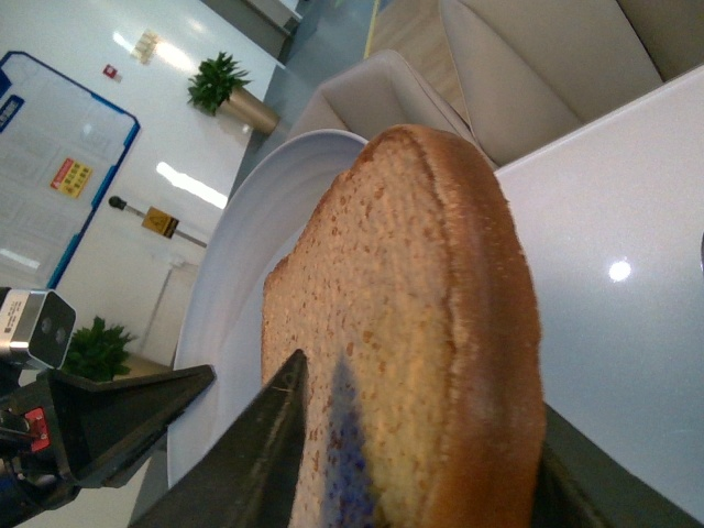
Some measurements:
The camera's distance to the point at (238,342) is greater than its distance to the point at (374,161) by 16.1 cm.
Of the plate at pixel (246,253) and the point at (494,182), the more distant from the viewpoint is the plate at pixel (246,253).
Comparing the bread at pixel (406,276) with the point at (274,252), the nearer to the camera is the bread at pixel (406,276).
With the point at (361,380) set to zero depth, the point at (295,304) sits at 6.3 cm.
The vector from the point at (295,304) to the point at (595,402) has a length of 33.9 cm.
The distance between the lens and the point at (595,402) is 37.8 cm.
